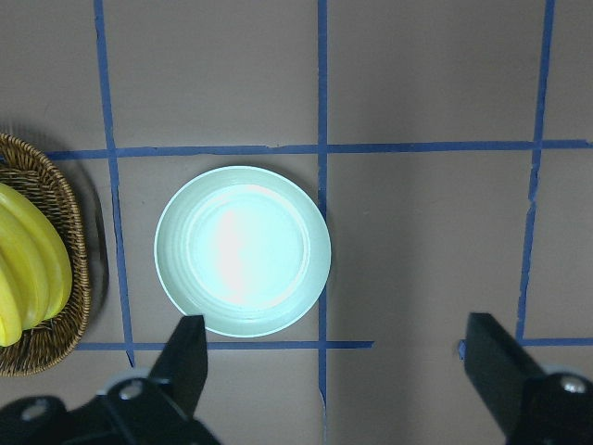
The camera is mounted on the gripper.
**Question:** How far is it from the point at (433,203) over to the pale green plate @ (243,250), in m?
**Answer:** Close to 0.222 metres.

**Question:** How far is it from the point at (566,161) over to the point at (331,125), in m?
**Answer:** Close to 0.265 metres.

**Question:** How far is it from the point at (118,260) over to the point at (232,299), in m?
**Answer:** Close to 0.141 metres.

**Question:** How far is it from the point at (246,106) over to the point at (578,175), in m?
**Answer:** Close to 0.377 metres.

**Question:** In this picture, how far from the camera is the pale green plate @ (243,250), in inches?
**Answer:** It's roughly 19.6 inches from the lens.

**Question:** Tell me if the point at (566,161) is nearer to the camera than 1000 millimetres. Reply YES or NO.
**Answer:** YES

